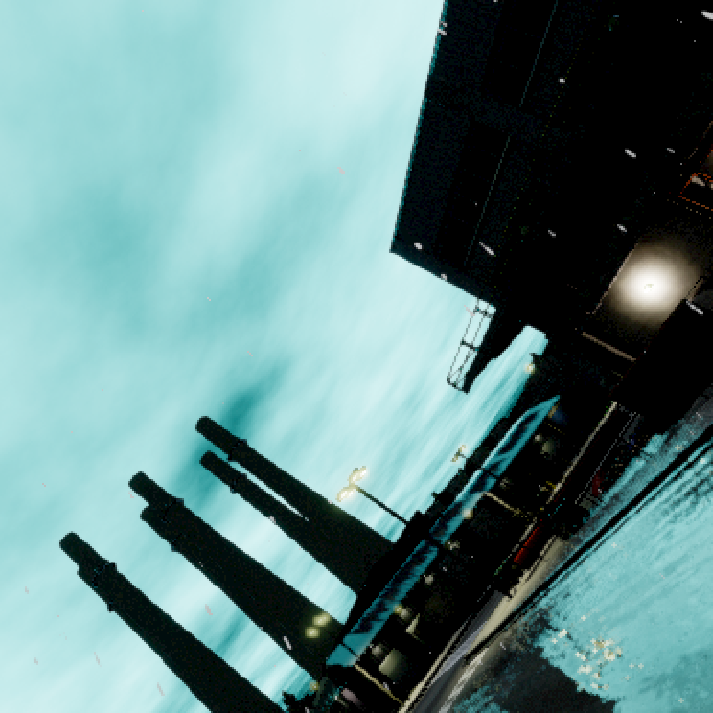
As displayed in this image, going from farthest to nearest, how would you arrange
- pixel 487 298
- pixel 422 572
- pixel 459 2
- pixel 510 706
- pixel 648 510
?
pixel 422 572
pixel 487 298
pixel 459 2
pixel 648 510
pixel 510 706

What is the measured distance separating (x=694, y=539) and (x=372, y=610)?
178 feet

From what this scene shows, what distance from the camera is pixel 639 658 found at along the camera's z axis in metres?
9.78

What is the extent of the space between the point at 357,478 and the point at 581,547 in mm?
14627

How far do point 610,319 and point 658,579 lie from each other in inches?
758

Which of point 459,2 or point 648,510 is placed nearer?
point 648,510

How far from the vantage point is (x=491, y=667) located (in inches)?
896

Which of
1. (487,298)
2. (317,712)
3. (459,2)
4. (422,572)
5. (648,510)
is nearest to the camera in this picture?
(648,510)

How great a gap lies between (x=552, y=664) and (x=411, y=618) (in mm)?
51618

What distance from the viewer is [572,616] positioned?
1640 centimetres

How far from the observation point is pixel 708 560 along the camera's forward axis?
33.6 feet

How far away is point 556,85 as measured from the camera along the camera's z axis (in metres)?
25.7

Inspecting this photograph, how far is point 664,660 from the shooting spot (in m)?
8.86

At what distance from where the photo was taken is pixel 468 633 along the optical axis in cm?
4412

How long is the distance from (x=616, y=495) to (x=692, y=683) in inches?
610

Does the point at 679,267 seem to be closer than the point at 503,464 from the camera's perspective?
Yes

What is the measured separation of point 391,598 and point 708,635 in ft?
181

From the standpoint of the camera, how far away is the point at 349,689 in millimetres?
56302

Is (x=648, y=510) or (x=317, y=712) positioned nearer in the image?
(x=648, y=510)

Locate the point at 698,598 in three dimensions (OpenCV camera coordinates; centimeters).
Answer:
(501, 368, 941)

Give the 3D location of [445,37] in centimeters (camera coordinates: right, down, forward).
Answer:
(320, -1214, 2706)

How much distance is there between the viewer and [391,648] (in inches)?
2342

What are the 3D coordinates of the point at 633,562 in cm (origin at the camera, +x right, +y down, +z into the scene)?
(629, 488, 1456)
